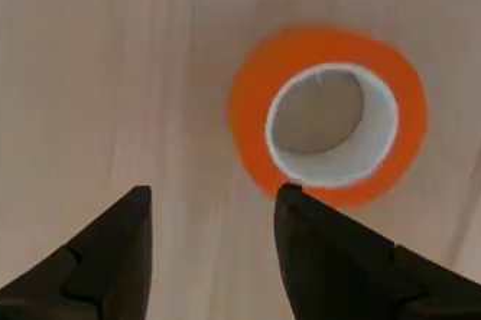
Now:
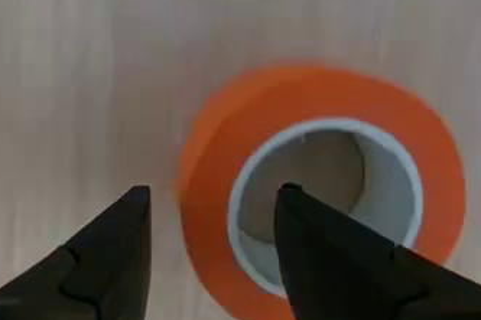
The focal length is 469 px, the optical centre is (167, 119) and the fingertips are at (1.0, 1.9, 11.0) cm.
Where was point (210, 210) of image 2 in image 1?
[252, 129]
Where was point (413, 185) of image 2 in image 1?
[392, 110]
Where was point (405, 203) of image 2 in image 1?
[387, 124]
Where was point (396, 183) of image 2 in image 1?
[382, 109]
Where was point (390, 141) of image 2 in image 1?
[378, 81]
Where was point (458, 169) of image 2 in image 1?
[422, 100]
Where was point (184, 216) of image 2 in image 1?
[234, 132]
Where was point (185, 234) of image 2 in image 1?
[235, 142]
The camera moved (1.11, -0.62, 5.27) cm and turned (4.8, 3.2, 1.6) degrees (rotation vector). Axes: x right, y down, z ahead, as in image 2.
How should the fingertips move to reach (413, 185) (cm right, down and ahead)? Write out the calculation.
In image 1: (392, 110)
Lens distortion: small
Corrected for the turn = (392, 110) rotated by (-4.8, -3.2, -1.6) degrees = (361, 143)
Shift in x = 361 - 413 = -52 px
Pixels from centre = 361 - 167 = 194 px
Depth = (focal length * move right - pixels from centre * move ahead) / shift = (469 * 1.11 - 194 * 5.27) / (-52) = (520.59 - 1022.38) / (-52) = -501.79 / (-52) = 9.6 cm
Right of the camera = (x - centre x) * depth / focal length = (413 - 167) * 9.6 / 469 = 5.0 cm
Down from the camera = (y - centre y) * depth / focal length = (185 - 119) * 9.6 / 469 = 1.4 cm
From the fingertips = (right, down, depth) - fingertips = (5.0, 1.4, 9.6) - (1.0, 1.9, 11.0) = (4.0, -0.5, -1.4) cm
Between the fingers? maybe
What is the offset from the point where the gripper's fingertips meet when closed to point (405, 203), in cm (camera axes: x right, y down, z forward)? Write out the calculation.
In image 1: (387, 124)
Lens distortion: small
Corrected for the turn = (387, 124) rotated by (-4.8, -3.2, -1.6) degrees = (357, 157)
Shift in x = 357 - 405 = -48 px
Pixels from centre = 357 - 167 = 190 px
Depth = (focal length * move right - pixels from centre * move ahead) / shift = (469 * 1.11 - 190 * 5.27) / (-48) = (520.59 - 1001.3) / (-48) = -480.71 / (-48) = 10.0 cm
Right of the camera = (x - centre x) * depth / focal length = (405 - 167) * 10.0 / 469 = 5.1 cm
Down from the camera = (y - centre y) * depth / focal length = (203 - 119) * 10.0 / 469 = 1.8 cm
From the fingertips = (right, down, depth) - fingertips = (5.1, 1.8, 10.0) - (1.0, 1.9, 11.0) = (4.1, -0.1, -1.0) cm
Between the fingers? maybe
